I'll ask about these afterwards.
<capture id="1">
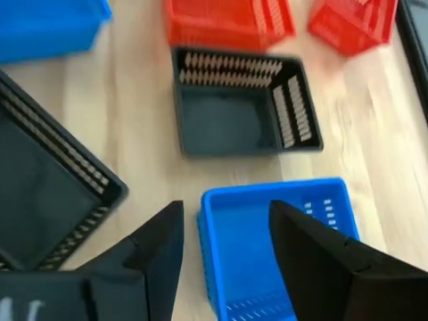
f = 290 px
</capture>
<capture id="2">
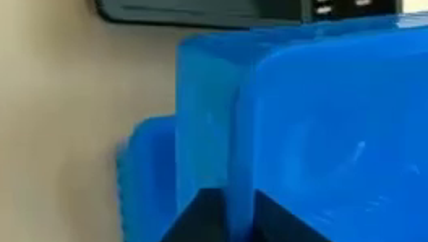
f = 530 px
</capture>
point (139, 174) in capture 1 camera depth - 278mm
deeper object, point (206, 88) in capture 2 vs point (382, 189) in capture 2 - point (382, 189) in capture 2
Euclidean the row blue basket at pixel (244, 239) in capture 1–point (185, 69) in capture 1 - 184mm
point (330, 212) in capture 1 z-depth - 299mm
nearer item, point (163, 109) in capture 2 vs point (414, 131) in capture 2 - point (414, 131) in capture 2
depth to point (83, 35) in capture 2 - 237mm
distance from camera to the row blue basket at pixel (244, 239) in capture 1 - 297mm
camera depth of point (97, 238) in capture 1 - 248mm
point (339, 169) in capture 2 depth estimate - 171mm
